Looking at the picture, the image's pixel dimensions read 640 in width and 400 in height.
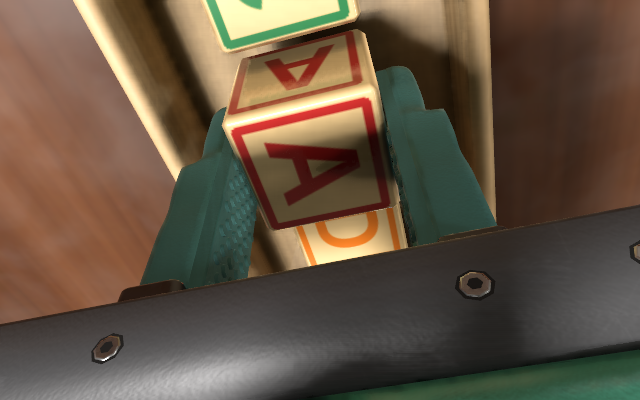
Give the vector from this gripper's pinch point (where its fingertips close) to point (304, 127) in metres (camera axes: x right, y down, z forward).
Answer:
(-0.003, 0.009, -0.032)

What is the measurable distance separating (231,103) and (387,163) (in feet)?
0.144

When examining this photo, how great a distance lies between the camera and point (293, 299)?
0.213 feet

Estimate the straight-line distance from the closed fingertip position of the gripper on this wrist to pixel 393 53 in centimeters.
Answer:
4.5

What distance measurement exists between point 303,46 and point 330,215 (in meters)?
0.051

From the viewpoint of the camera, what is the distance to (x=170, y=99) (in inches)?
6.47

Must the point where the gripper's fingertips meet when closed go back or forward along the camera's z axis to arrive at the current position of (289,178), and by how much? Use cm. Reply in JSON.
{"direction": "back", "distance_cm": 2.2}

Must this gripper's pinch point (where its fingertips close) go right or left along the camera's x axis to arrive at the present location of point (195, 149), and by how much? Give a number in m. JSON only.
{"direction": "left", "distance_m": 0.045}

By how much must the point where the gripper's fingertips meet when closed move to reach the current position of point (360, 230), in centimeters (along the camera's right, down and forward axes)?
(1.6, 3.8, 2.5)

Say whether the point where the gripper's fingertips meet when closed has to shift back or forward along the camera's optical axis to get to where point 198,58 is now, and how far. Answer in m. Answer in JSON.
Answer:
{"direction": "forward", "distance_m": 0.023}

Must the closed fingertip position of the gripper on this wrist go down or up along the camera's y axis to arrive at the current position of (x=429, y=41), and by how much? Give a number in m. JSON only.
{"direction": "up", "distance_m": 0.030}

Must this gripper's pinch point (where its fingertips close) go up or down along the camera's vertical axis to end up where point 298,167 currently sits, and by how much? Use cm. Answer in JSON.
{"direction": "down", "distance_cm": 1.8}

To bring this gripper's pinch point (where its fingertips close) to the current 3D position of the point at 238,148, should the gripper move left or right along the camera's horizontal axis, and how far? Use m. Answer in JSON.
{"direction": "left", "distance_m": 0.020}

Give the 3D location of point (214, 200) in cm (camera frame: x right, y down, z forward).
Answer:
(-2.5, 0.0, 11.1)

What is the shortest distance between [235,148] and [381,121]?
0.124ft

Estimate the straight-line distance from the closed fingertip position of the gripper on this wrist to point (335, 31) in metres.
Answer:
0.038

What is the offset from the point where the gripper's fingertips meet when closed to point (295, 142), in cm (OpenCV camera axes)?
(-0.5, 1.2, -2.9)

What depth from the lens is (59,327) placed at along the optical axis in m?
0.072

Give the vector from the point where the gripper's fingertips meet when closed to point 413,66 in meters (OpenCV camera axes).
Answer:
(0.036, -0.023, 0.027)

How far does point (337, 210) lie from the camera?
0.136 metres
